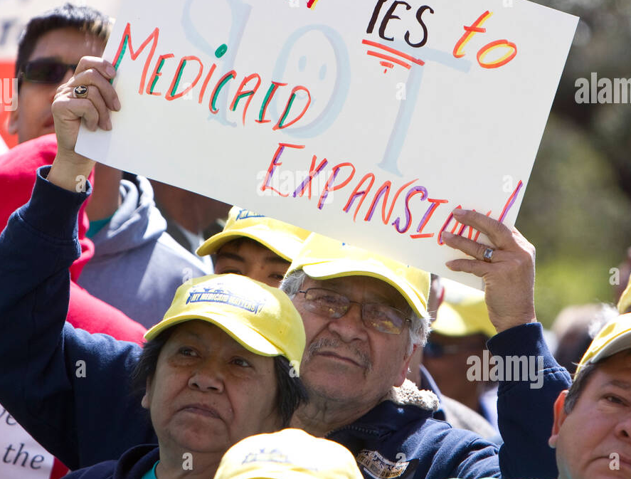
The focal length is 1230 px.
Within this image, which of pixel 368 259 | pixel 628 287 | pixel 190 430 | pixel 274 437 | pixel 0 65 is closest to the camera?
pixel 274 437

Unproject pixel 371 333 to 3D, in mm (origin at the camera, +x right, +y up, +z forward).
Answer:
(137, -230, 3017)

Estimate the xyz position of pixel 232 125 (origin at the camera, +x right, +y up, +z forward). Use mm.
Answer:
(-193, 264, 2843)

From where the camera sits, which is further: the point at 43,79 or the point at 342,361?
the point at 43,79

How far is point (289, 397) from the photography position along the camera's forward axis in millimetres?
2690

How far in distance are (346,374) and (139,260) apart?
0.87 meters

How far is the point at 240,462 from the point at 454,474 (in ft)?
2.77

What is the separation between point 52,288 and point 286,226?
0.78 metres

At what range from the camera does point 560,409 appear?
2.59 metres

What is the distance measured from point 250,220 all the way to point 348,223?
559 mm

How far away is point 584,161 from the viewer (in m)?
12.6

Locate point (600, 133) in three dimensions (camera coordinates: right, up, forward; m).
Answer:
(2.93, 1.09, 12.70)

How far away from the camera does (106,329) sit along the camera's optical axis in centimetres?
311

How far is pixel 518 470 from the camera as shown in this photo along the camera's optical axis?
2.68 meters

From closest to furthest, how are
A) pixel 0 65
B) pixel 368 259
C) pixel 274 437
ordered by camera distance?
pixel 274 437
pixel 368 259
pixel 0 65

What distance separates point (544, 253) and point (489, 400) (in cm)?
765

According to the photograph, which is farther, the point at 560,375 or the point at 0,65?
the point at 0,65

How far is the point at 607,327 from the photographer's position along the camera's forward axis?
255cm

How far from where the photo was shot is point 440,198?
2.84 metres

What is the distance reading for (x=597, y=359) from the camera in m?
2.49

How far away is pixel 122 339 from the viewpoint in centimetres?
310

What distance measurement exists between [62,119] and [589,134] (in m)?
10.9

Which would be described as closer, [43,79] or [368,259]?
[368,259]
